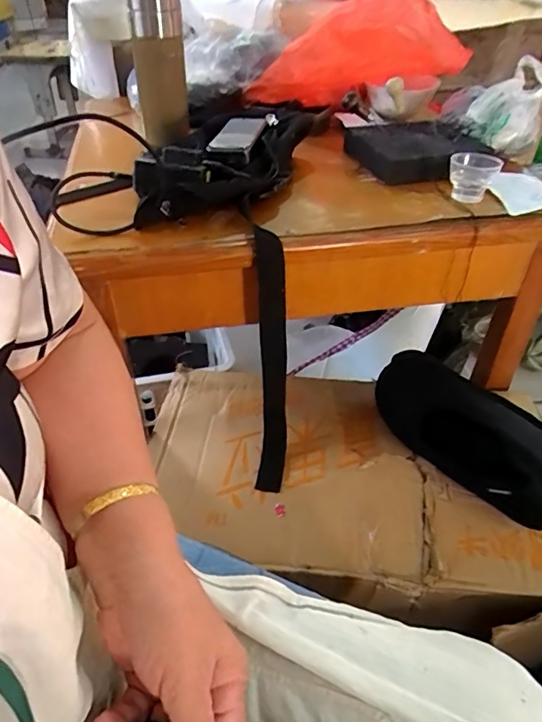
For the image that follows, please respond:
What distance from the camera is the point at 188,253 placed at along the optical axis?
49.8cm

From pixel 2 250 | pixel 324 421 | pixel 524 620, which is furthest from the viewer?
pixel 324 421

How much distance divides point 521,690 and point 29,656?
0.313 metres

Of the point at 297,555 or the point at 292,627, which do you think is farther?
the point at 297,555

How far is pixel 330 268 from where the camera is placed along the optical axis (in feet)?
1.805

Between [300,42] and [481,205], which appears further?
[300,42]

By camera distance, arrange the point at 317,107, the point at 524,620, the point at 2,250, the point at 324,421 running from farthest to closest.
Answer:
the point at 317,107, the point at 324,421, the point at 524,620, the point at 2,250

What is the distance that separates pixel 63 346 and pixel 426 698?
0.330 m

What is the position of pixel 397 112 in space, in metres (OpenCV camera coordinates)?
(0.182, -0.356, 0.714)

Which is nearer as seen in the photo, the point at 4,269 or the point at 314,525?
the point at 4,269

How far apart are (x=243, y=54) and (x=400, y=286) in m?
0.484

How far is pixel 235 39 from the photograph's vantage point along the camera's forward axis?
2.632 feet

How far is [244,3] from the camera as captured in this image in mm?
853

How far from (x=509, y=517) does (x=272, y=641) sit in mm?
353

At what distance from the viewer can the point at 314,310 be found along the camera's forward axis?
2.007 feet

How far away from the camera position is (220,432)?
682mm

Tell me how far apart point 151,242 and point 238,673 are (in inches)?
15.16

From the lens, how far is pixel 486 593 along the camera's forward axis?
1.764ft

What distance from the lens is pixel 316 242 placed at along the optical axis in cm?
51.8

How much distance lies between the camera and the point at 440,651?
13.97 inches

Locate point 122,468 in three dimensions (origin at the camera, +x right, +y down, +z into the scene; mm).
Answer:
(-95, 68, 318)

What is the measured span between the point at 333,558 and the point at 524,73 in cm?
64.7

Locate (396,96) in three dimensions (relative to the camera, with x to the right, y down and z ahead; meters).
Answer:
(0.174, -0.368, 0.692)
